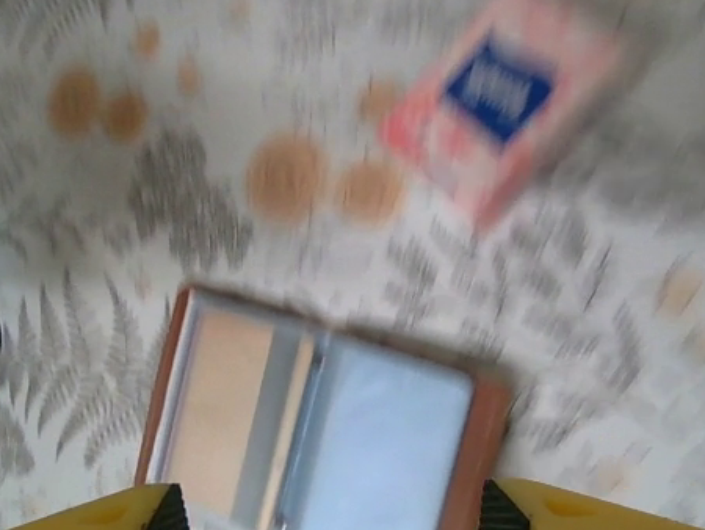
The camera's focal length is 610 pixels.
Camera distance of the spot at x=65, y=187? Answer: ~0.330 meters.
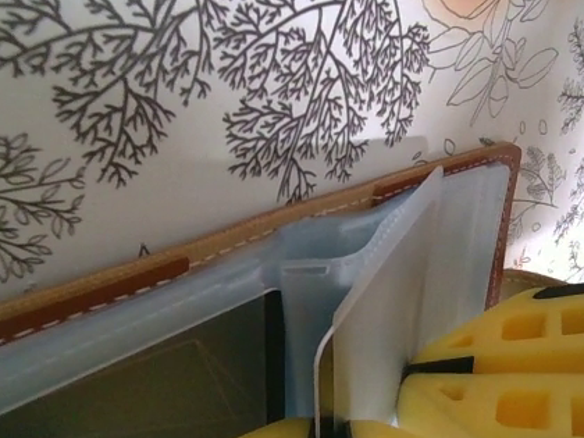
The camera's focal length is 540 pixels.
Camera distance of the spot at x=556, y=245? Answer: ~0.194 meters.
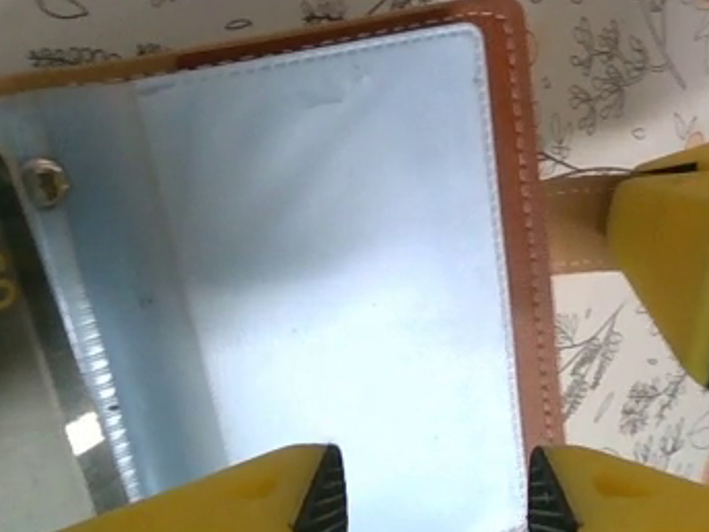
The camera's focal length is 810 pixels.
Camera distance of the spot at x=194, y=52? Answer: ~0.127 meters.
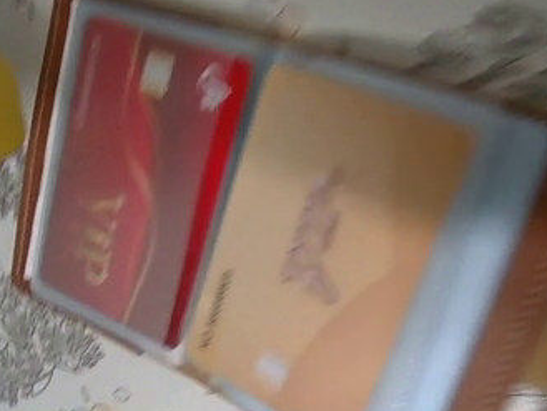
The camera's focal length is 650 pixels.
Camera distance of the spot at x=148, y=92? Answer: ~0.179 meters.
